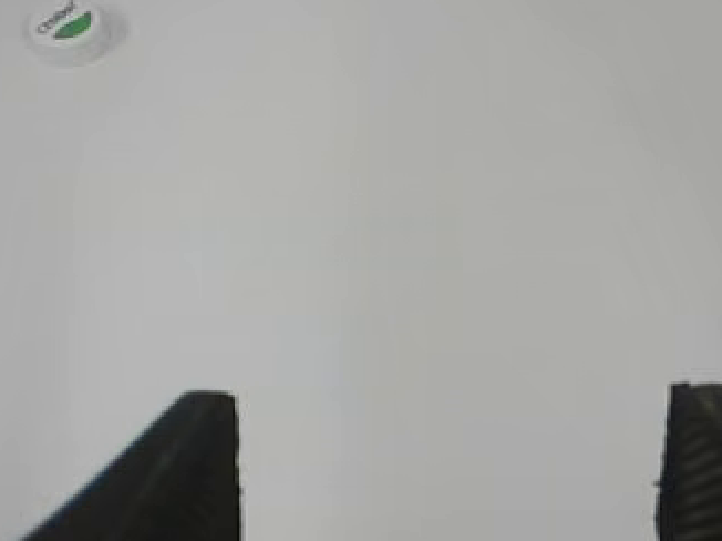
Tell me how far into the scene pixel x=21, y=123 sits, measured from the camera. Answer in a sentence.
The distance between the lens and pixel x=21, y=123 is 17.5 inches.

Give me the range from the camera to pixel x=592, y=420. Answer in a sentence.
From the lens, pixel x=592, y=420 is about 14.2 inches away.

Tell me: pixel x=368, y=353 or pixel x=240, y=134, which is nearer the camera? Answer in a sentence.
Of pixel x=368, y=353 and pixel x=240, y=134, the camera is closer to pixel x=368, y=353.

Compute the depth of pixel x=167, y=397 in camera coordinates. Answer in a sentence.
From the lens, pixel x=167, y=397 is about 14.6 inches away.

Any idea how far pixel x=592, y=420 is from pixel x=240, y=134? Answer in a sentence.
Pixel x=592, y=420 and pixel x=240, y=134 are 7.1 inches apart.

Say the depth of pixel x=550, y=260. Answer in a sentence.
The depth of pixel x=550, y=260 is 15.7 inches.

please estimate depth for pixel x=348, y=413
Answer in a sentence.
The photo places pixel x=348, y=413 at a depth of 14.4 inches.

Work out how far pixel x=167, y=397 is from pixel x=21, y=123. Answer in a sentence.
The 3D distance between pixel x=167, y=397 and pixel x=21, y=123 comes to 5.6 inches.

